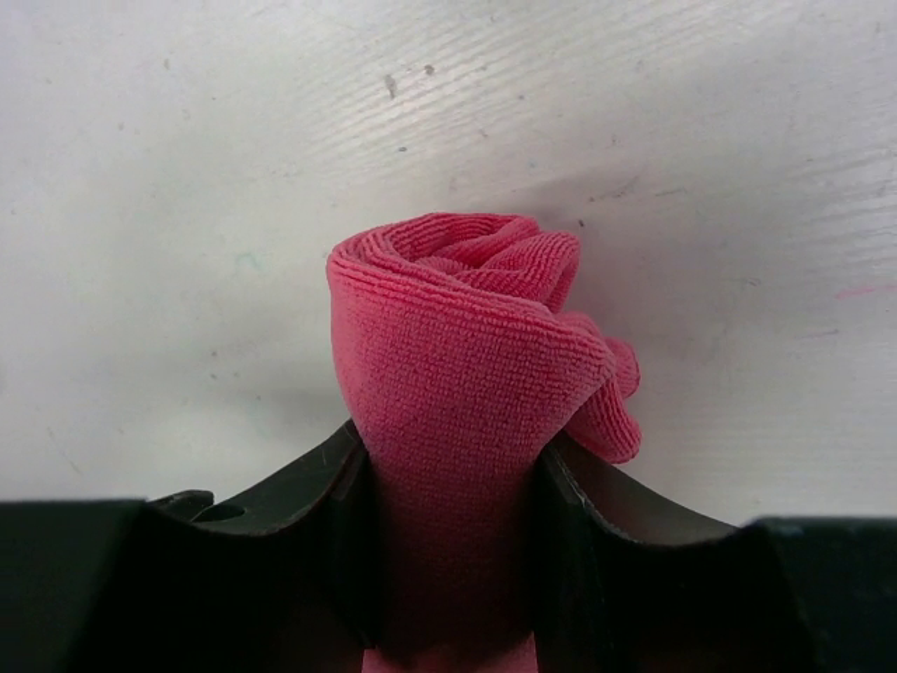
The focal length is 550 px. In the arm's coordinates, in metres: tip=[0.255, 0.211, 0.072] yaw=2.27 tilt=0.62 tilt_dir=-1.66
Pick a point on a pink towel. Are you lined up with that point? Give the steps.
Pink towel: pixel (466, 368)
Where the gripper would land if lowered vertically: (533, 329)
Offset right in the picture ≈ 0.020 m, ignoring height (the point only appears left of the landing spot because of the viewpoint)
Offset up in the picture ≈ 0.035 m, ignoring height (the point only appears below the landing spot because of the viewpoint)
Picture right, in the arm's axes = (cos(yaw), sin(yaw)) = (cos(2.27), sin(2.27)) = (-0.644, 0.765)
Picture up, in the arm's axes = (-sin(yaw), cos(yaw)) = (-0.765, -0.644)
Move = offset right × picture right + offset up × picture up = 0.020 × (-0.644, 0.765) + 0.035 × (-0.765, -0.644) = (-0.040, -0.007) m
New position = tip + move = (0.255, 0.211) + (-0.040, -0.007) = (0.215, 0.204) m
Length of the move = √((-0.040)² + (-0.007)²) = 0.041 m
Lined up (within 0.02 m)? 0.041 ≥ 0.02, so no
